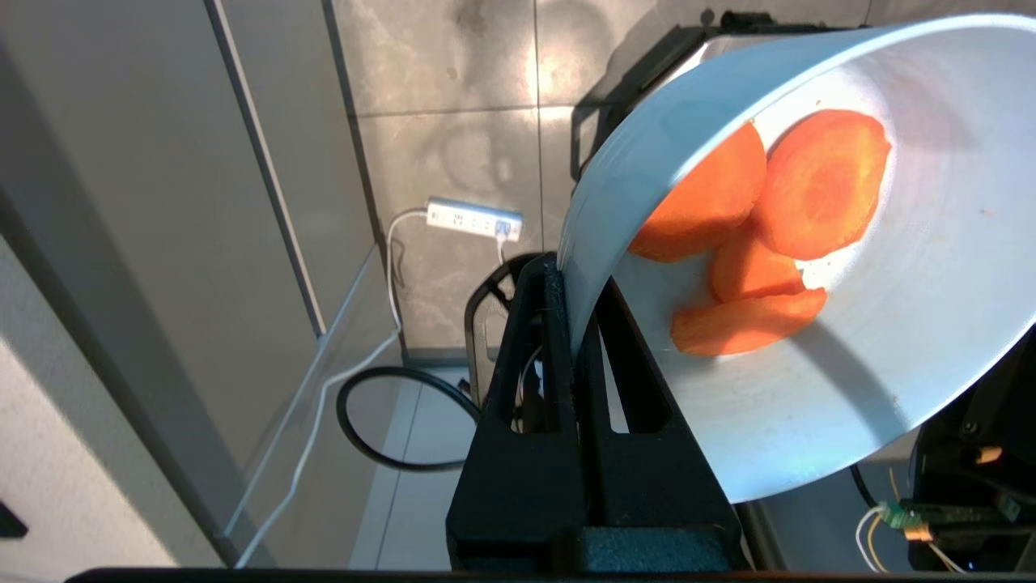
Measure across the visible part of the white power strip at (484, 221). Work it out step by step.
Physical size ≈ 20.6 cm
Edges: (427, 210), (520, 229)
Size in pixels = √((520 - 427)² + (229 - 210)²) = 95 px
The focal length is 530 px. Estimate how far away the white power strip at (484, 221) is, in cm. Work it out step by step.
Depth = focal length × physical size / size in pixels = 530 × 20.6 / 95 = 114.9 cm
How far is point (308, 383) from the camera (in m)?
0.764
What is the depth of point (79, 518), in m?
0.419
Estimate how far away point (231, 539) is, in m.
0.558
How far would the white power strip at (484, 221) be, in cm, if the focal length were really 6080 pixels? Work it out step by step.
Depth = focal length × physical size / size in pixels = 6080 × 20.6 / 95 = 1318.4 cm
